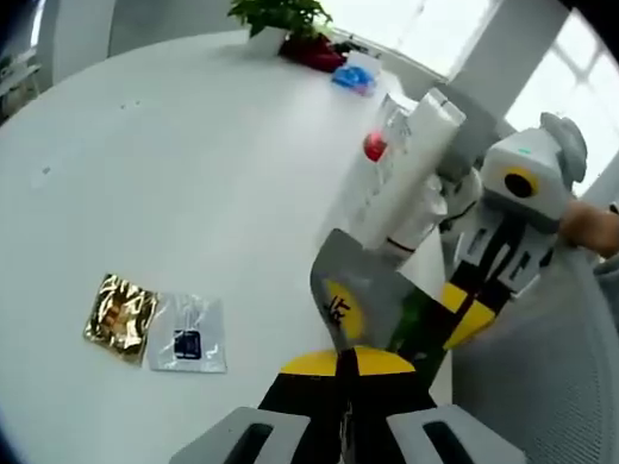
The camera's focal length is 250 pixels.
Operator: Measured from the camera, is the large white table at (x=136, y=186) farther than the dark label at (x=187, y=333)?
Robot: Yes.
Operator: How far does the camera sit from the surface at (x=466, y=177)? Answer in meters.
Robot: 1.192 meters.
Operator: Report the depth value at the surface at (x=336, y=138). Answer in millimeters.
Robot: 444 millimeters.
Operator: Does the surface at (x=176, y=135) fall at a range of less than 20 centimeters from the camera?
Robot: No.
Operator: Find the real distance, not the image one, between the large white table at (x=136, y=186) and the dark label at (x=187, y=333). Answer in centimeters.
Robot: 18.8 centimeters.
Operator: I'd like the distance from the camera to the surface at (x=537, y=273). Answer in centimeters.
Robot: 12.5 centimeters.
